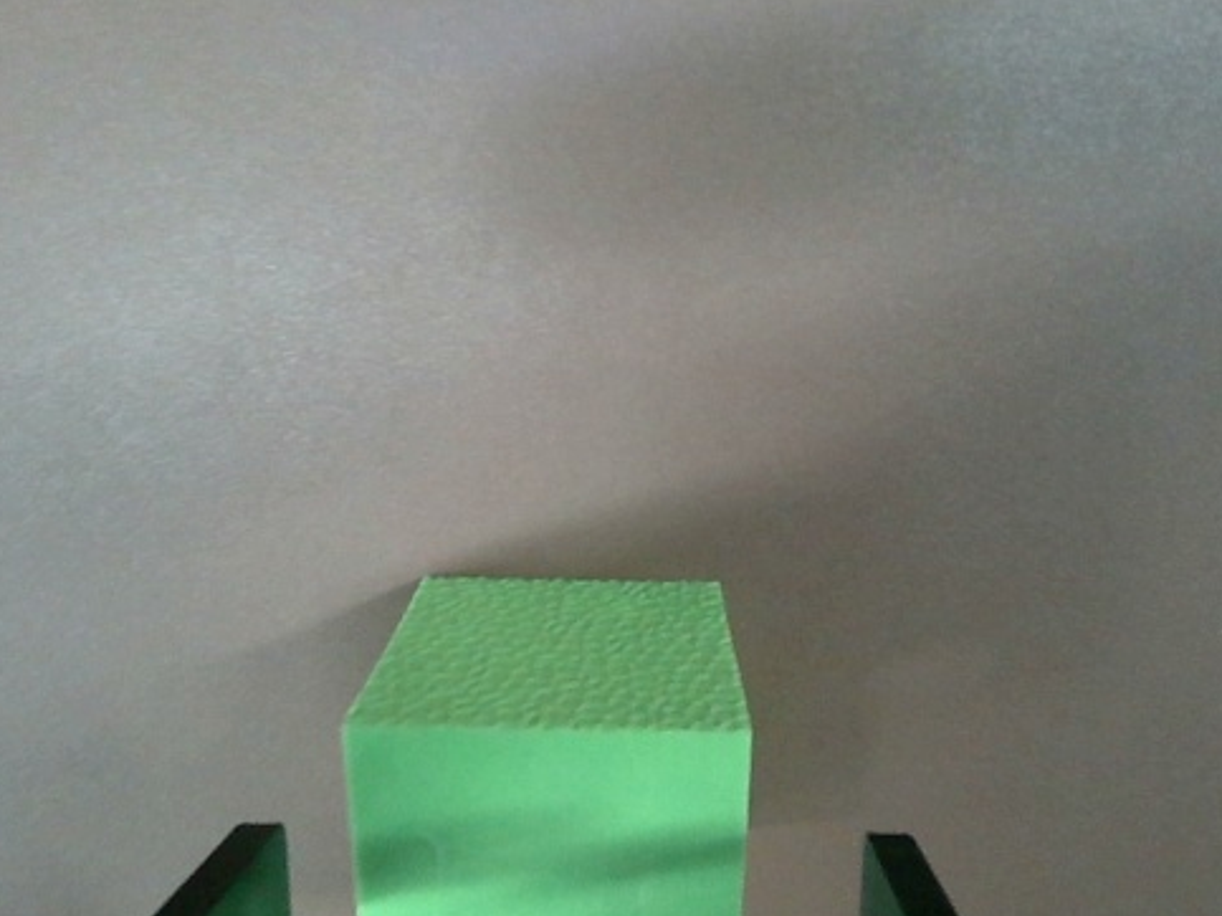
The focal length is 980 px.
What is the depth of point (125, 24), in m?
0.170
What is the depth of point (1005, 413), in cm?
19.2
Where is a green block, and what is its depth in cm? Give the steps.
Pixel: (547, 740)
Edge pixels: (349, 811), (744, 815)
Size in pixels = sqrt((744 - 349)^2 + (815 - 811)^2) = 395 px
Actual size: about 5.9 cm
Distance = focal length * actual size / size in pixels = 980 * 5.9 / 395 = 14.6 cm
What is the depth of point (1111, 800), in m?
0.217
